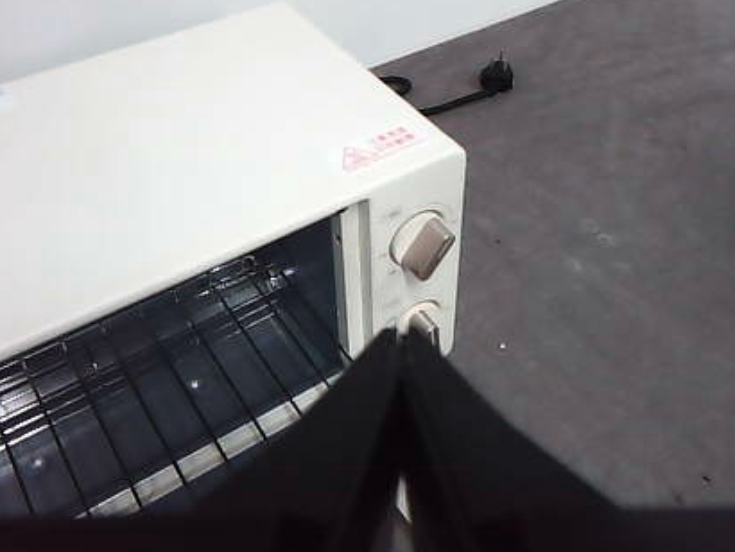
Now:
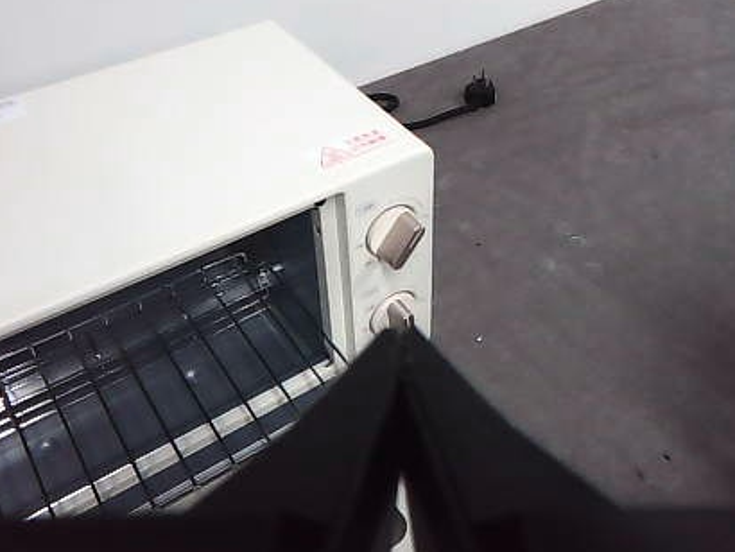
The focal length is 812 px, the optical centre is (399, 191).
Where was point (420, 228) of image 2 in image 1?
[450, 236]
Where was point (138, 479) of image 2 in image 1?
[138, 506]
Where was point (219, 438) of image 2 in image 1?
[226, 459]
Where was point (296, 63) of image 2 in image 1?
[311, 50]
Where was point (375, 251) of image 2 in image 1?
[400, 261]
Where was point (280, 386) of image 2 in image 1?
[292, 401]
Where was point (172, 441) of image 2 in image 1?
[175, 463]
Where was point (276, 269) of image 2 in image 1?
[288, 273]
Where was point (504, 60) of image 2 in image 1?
[521, 41]
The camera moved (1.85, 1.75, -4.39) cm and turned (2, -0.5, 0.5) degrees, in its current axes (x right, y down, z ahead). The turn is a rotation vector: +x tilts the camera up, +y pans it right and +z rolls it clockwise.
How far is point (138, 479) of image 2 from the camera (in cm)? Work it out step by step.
Match in image 1: (138, 506)
Lens distortion: small
Corrected for the turn = (138, 506) rotated by (-2, 0.5, -0.5) degrees = (145, 540)
Disparity in y = 540 − 479 = 61 px
Pixels from centre = 540 − 191 = 349 px
Depth = (focal length × move down − pixels from centre × move ahead) / disparity = (812 × 1.75 − 349 × (-4.39)) / 61 = (1421 − (-1532.11)) / 61 = 2953.11 / 61 = 48.4 cm
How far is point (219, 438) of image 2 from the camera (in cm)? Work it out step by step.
Match in image 1: (226, 459)
Lens distortion: small
Corrected for the turn = (226, 459) rotated by (-2, 0.5, -0.5) degrees = (234, 492)
Disparity in y = 492 − 438 = 54 px
Pixels from centre = 492 − 191 = 301 px
Depth = (focal length × move down − pixels from centre × move ahead) / disparity = (812 × 1.75 − 301 × (-4.39)) / 54 = (1421 − (-1321.39)) / 54 = 2742.39 / 54 = 50.8 cm
